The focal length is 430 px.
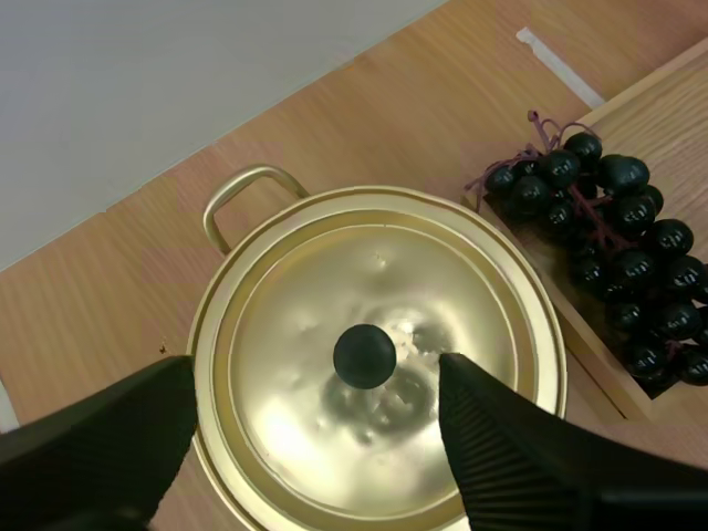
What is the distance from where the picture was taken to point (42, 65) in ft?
1.156

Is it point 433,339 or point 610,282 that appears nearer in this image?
point 433,339

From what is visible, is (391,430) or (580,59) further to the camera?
(580,59)

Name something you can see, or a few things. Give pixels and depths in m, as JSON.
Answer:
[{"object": "little black knob", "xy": [365, 356], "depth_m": 0.165}]

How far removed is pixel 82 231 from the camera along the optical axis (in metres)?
0.303

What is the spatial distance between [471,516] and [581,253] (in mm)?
188

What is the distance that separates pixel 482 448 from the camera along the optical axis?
3.25 inches

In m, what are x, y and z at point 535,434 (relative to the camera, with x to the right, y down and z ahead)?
(0.028, 0.027, 0.069)

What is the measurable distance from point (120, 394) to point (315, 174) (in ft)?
0.780

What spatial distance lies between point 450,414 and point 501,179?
0.166m

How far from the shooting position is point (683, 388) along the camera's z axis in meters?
0.224

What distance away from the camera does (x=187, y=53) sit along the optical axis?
0.343 m

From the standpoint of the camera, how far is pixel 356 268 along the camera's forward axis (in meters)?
0.207

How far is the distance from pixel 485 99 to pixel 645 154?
0.368ft

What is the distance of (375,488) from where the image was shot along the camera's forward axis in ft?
0.586

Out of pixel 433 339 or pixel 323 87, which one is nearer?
pixel 433 339

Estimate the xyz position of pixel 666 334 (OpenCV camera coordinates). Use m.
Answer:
(0.148, 0.034, 0.208)

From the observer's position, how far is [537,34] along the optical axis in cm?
32.2
